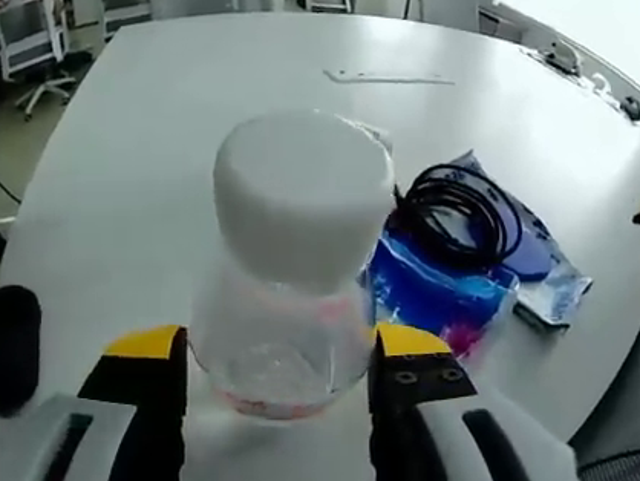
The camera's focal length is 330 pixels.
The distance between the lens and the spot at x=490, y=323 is 20 cm.
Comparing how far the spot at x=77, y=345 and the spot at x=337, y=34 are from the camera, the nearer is the spot at x=77, y=345.
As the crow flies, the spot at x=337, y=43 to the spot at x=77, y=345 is 75 cm.
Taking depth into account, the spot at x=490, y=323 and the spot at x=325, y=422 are 13 cm apart.
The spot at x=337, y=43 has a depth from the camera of 65 cm.
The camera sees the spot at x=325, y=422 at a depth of 18 cm.
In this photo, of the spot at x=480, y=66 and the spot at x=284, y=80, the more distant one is the spot at x=480, y=66.
